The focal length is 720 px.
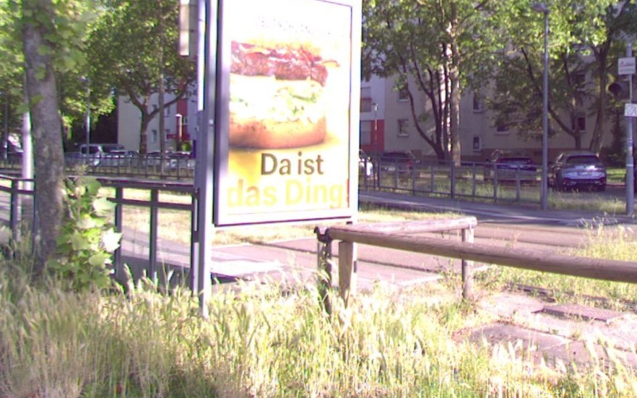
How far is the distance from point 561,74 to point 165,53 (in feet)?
67.8

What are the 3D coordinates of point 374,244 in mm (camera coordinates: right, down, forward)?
(843, 653, 10752)

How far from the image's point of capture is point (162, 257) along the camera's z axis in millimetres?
9682

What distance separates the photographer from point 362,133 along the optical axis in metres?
6.57

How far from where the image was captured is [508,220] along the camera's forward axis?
14.3m

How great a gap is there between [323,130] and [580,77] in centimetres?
4180

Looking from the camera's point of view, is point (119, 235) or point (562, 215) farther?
point (562, 215)

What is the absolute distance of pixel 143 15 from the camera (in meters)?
35.4

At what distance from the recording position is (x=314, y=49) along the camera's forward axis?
6.01 metres

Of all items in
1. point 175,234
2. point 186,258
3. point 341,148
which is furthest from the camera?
point 175,234

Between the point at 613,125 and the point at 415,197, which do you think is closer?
the point at 415,197

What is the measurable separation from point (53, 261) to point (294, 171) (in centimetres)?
448

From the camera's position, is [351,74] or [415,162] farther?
[415,162]

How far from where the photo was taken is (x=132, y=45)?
36861 mm

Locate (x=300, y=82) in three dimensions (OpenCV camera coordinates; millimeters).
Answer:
(-138, -921, 5949)

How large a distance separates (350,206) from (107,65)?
149 ft

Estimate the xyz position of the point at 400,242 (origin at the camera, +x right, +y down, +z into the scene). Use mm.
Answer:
(1240, 638, 10861)

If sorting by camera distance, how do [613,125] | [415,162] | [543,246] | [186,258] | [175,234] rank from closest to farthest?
[186,258] → [543,246] → [175,234] → [415,162] → [613,125]

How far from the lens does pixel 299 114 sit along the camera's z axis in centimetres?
592

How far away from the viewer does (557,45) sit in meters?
29.8

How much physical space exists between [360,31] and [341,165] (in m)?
1.15

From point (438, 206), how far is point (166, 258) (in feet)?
28.8

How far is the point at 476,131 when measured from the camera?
5187 cm
